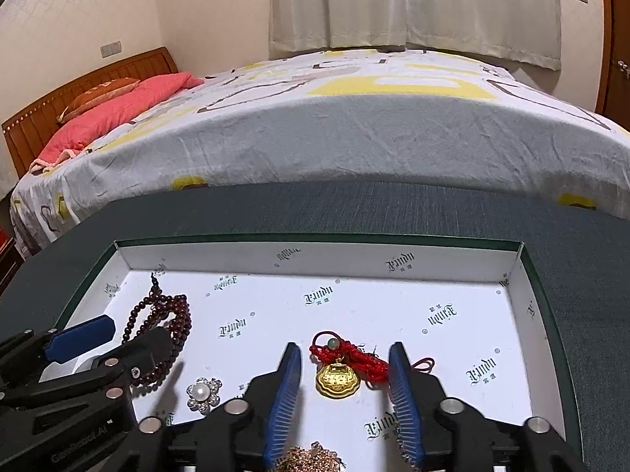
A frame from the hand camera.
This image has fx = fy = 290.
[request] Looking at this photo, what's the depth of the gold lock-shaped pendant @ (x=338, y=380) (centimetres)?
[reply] 13.9 centimetres
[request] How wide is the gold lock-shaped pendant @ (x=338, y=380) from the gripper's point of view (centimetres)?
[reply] 2.0 centimetres
